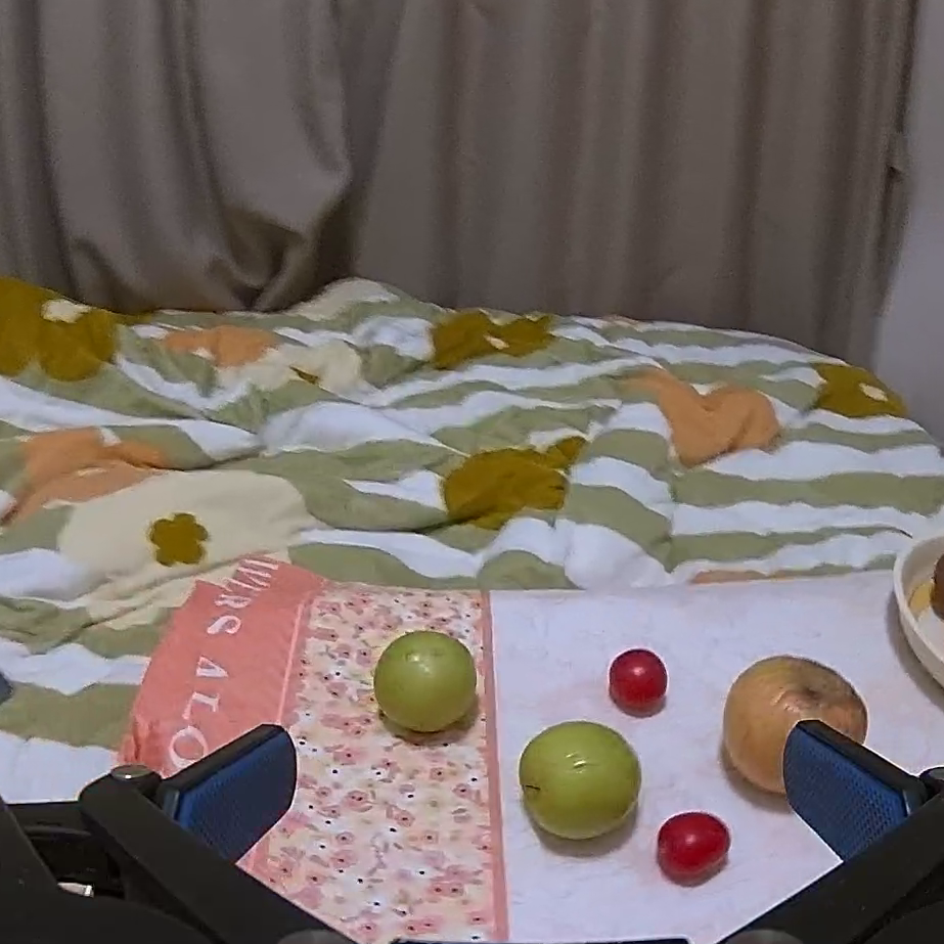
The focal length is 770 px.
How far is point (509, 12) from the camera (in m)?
1.129
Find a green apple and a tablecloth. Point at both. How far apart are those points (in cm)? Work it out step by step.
Green apple: pixel (579, 779), depth ≈ 31.8 cm
Tablecloth: pixel (388, 827), depth ≈ 33.5 cm
Difference in the image plane ≈ 9.2 cm
Depth difference = 33.5 - 31.8 = 1.7 cm
Total distance = √(difference in the image plane² + depth difference²) = √(9.2² + 1.7²) = 9.4 cm
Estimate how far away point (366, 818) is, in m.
0.338
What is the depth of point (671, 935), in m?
0.300
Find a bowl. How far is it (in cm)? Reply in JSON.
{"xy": [914, 621], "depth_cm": 43.0}
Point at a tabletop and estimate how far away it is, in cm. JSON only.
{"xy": [746, 621], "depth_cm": 47.2}
